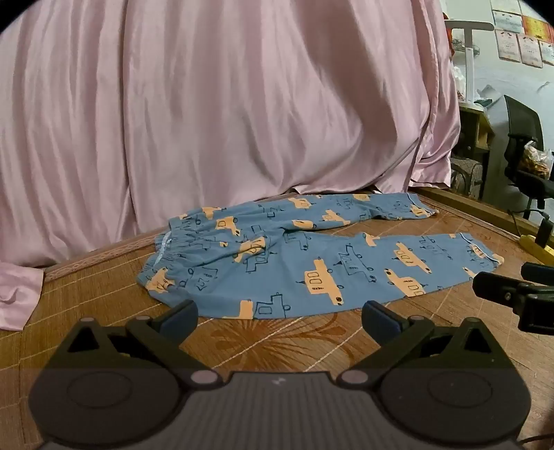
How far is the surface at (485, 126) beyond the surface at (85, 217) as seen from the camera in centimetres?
53.4 cm.
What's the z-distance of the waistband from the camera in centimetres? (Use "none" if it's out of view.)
Maybe 41.1 cm.
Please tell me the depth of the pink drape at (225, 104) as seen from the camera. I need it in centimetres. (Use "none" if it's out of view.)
About 48.0 cm.
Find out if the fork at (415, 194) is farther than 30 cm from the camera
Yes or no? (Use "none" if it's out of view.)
none
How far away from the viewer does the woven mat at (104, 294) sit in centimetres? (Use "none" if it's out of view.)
31.4 cm, roughly.
